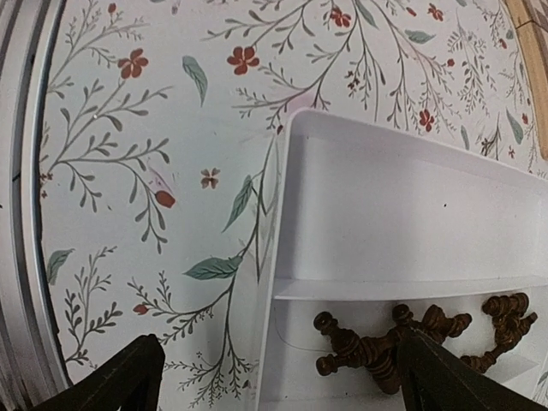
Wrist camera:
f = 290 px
### Under 6.7 cm from the camera, the board near (385, 214)? Reply YES or NO.
NO.

### Under 30 cm from the camera, point (55, 93)? Reply YES or NO.
YES.

### Under 40 cm from the camera, point (459, 42)? Reply YES or NO.
YES.

### Under 26 cm from the camera, point (377, 330)? Reply YES or NO.
YES.

### Under 8 cm from the camera, point (209, 137)? Reply YES or NO.
NO.

### Under 8 cm from the camera, point (202, 140)? Reply YES or NO.
NO.

